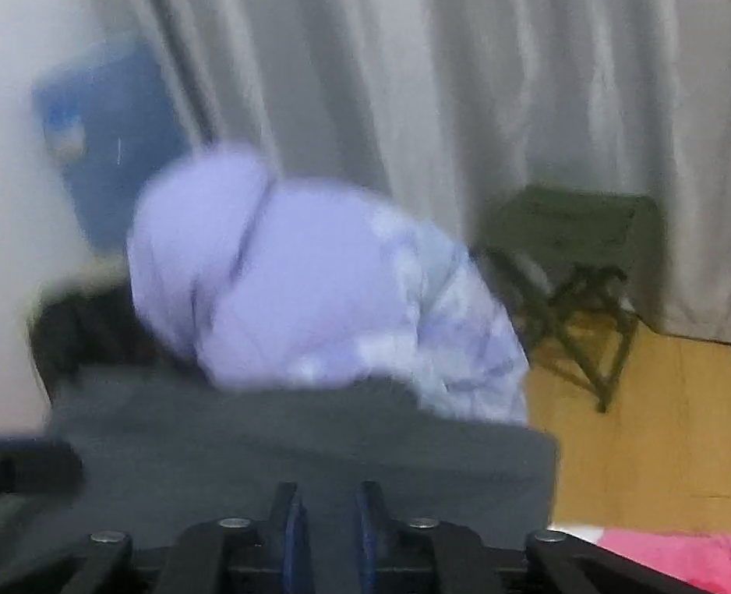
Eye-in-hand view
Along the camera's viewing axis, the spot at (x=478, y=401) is 25.9 in out.
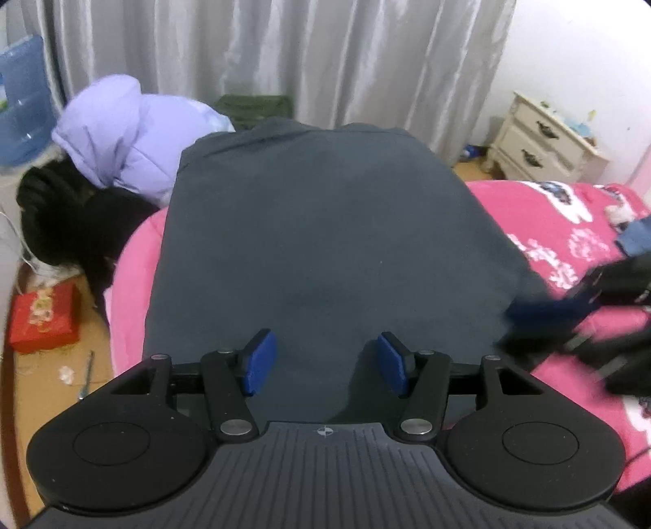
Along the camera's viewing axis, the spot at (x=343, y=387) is 5.2 in out.
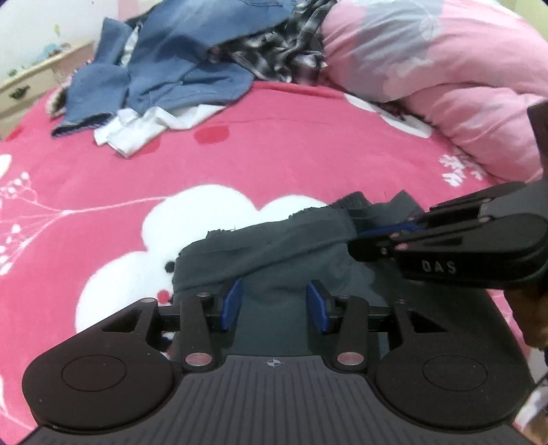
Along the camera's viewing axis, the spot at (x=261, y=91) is 16.1 in out.
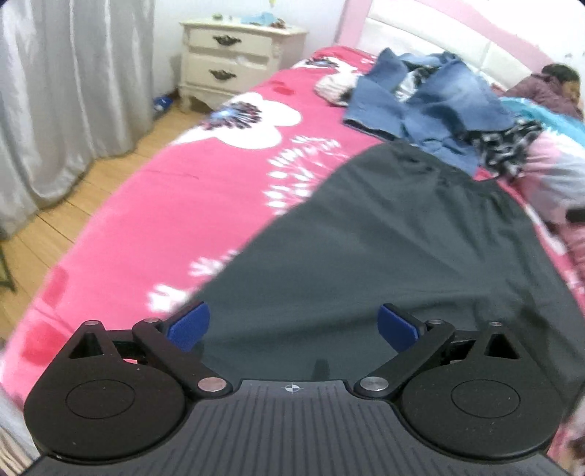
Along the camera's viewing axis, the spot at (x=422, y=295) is 10.1 in out.
